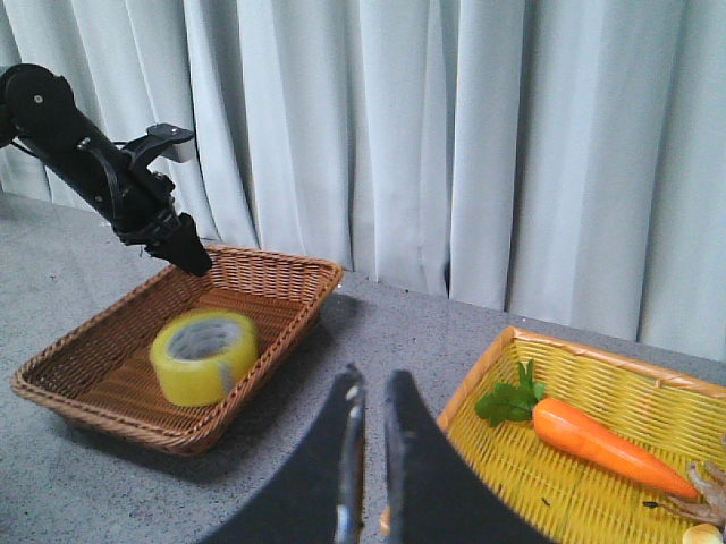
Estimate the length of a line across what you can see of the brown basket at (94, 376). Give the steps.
True size ≈ 34.5 cm
Edges: (86, 425), (330, 262)
Size in the image = sqrt((330 - 86)^2 + (425 - 262)^2) = 293 px
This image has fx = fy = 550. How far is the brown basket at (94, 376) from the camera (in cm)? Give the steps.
Depth = focal length * true size / size in the image = 550 * 34.5 / 293 = 64.8 cm
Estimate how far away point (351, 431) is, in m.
0.087
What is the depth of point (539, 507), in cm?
47.3
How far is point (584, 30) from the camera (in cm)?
56.1
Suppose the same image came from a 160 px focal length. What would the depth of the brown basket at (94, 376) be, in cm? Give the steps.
Depth = focal length * true size / size in the image = 160 * 34.5 / 293 = 18.8 cm
